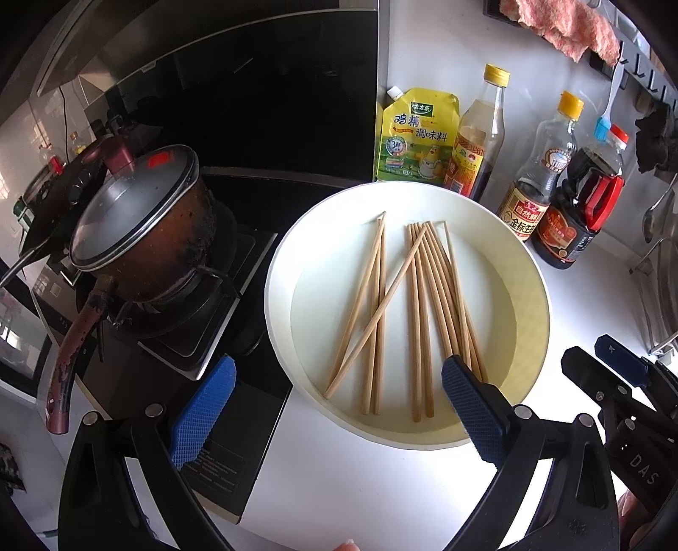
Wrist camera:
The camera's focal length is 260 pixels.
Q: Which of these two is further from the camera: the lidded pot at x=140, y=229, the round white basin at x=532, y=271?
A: The round white basin.
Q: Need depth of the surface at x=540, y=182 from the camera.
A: Around 24.5 centimeters.
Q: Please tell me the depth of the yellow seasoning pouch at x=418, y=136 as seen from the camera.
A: Around 36.1 centimeters.
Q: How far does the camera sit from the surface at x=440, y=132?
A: Around 34.3 centimeters.
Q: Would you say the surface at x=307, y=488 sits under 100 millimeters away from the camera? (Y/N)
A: N.
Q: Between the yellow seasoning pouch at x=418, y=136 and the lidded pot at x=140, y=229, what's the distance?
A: Around 40.3 centimeters.
